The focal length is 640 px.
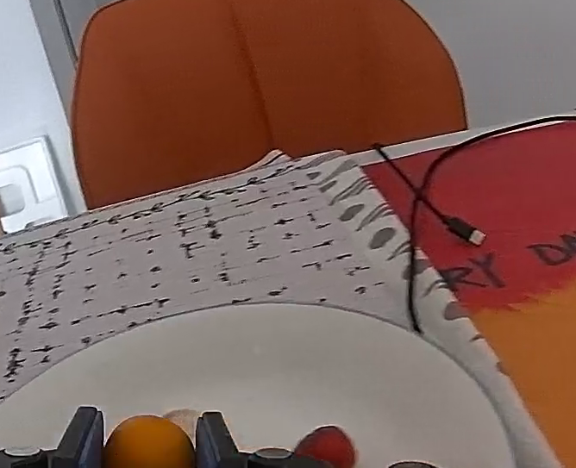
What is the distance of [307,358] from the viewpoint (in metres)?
0.263

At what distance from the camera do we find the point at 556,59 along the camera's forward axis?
3.222 ft

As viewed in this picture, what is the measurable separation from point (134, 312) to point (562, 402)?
0.238m

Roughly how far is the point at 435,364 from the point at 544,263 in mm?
158

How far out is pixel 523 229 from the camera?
1.280 feet

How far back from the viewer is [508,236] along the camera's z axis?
386mm

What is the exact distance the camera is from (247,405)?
0.261 metres

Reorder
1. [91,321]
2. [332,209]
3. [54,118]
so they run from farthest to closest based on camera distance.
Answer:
[54,118]
[332,209]
[91,321]

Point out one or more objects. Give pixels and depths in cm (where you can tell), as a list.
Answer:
- white plate (248,347): 27.2 cm
- small red fruit (326,447)
- small orange fruit (149,462): 11.5 cm
- black cable (463,230)

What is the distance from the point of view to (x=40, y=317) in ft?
1.232

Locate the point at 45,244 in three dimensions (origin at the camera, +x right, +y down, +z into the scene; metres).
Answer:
(-0.189, 0.007, 0.480)

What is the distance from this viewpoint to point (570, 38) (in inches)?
36.46

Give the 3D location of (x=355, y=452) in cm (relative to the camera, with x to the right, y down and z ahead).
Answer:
(2.6, 7.8, 22.3)

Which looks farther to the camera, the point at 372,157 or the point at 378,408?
the point at 372,157

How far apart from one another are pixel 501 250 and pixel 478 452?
0.201 metres

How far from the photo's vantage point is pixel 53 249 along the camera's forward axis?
0.467 m

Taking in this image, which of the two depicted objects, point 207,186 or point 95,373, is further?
point 207,186

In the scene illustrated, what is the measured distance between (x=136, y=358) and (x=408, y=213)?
0.686 feet
